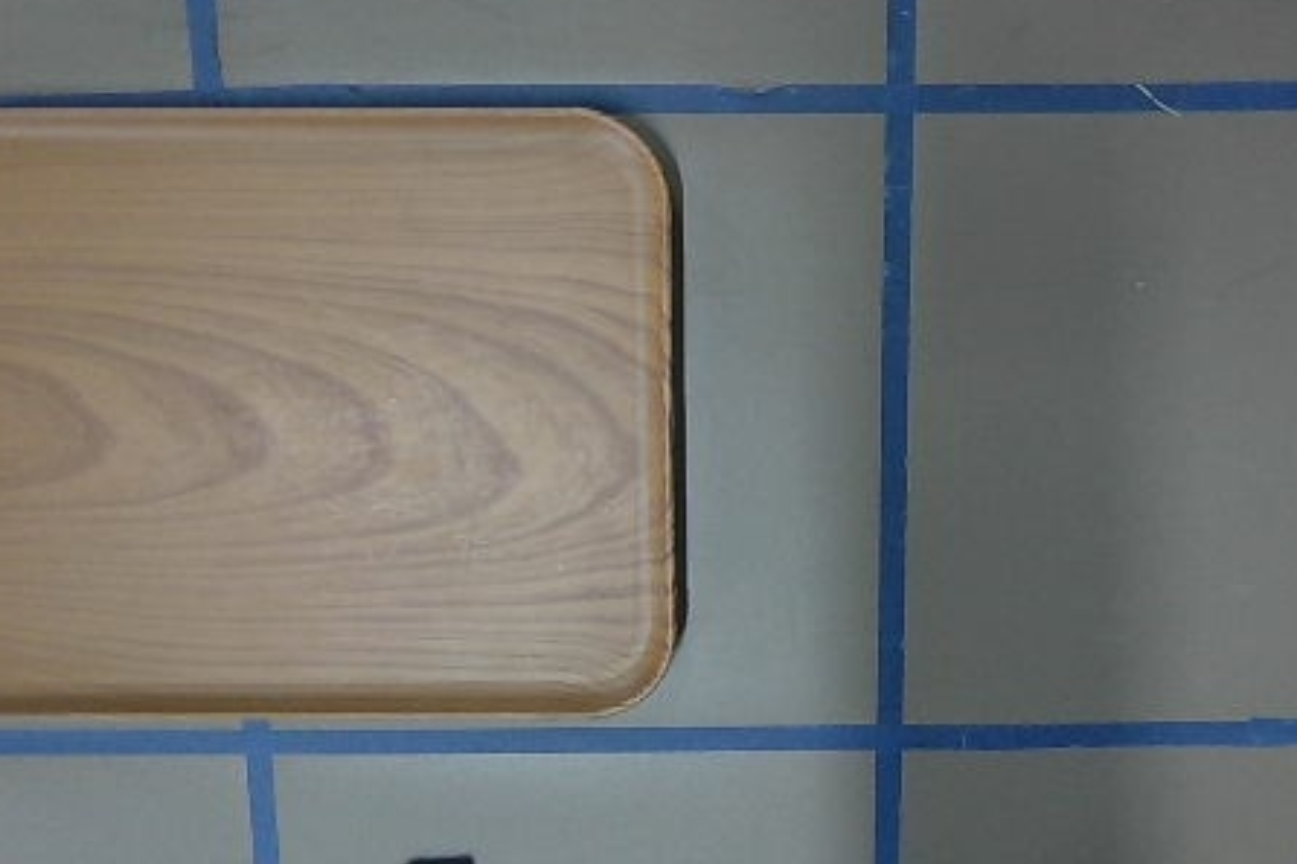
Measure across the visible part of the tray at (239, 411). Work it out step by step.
Actual size ≈ 22.4 cm
Edge pixels: (257, 112), (257, 711)
Apparent size = 711 - 112 = 599 px
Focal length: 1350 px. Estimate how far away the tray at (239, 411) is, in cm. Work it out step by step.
Depth = focal length · actual size / apparent size = 1350 · 22.4 / 599 = 50.5 cm
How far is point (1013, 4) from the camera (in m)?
0.469
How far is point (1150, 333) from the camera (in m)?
0.491
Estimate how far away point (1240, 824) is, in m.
0.528
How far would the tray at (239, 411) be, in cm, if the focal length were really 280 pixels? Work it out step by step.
Depth = focal length · actual size / apparent size = 280 · 22.4 / 599 = 10.5 cm
